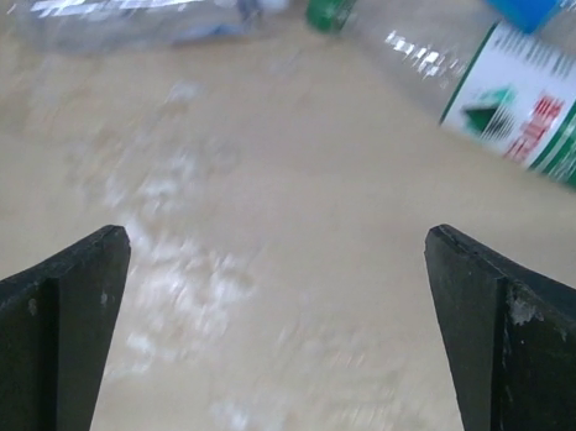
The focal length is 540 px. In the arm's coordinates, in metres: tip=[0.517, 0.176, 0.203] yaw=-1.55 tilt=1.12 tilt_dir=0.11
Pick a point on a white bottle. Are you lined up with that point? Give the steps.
White bottle: at (571, 122)
Where the gripper would land, going straight down: (335, 270)
Offset right in the image ≈ 0.123 m
Offset up in the image ≈ 0.066 m
Image right, in the arm's axes = (cos(yaw), sin(yaw)) = (cos(-1.55), sin(-1.55)) = (0.021, -1.000)
Image up, in the arm's axes = (-sin(yaw), cos(yaw)) = (1.000, 0.021)
Move = offset right × image right + offset up × image up = 0.123 × (0.021, -1.000) + 0.066 × (1.000, 0.021) = (0.069, -0.122) m
Goal = tip + move = (0.517, 0.176) + (0.069, -0.122) = (0.586, 0.054) m
Length of the move = √(0.069² + (-0.122)²) = 0.140 m
Lined up (within 0.02 m)? 0.140 ≥ 0.02, so no
